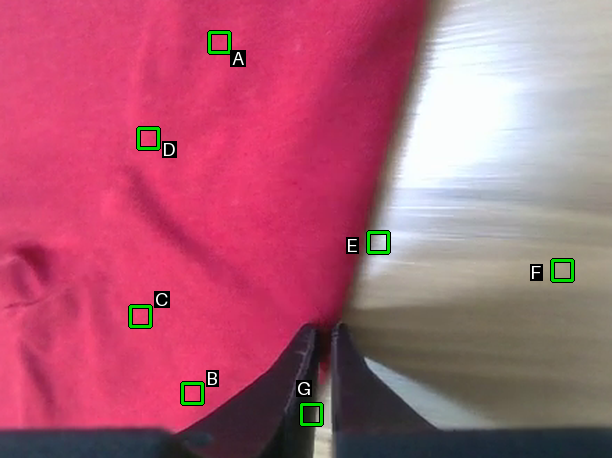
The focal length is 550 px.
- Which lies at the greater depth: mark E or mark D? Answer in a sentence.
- Mark D lies farther out.
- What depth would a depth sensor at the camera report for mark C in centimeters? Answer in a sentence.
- I'd estimate 19.3 cm.
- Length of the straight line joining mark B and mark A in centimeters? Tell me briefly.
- Just about 11.1 cm.
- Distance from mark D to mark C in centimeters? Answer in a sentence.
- I'd say 6.3 cm.
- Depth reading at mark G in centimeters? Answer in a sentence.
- That's 9.7 cm.
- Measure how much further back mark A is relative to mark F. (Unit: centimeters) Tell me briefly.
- Approximately 3.7 cm.
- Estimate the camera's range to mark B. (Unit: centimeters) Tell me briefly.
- 18.4 cm or so.
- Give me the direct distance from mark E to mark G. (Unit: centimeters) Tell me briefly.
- Approximately 5.3 cm.
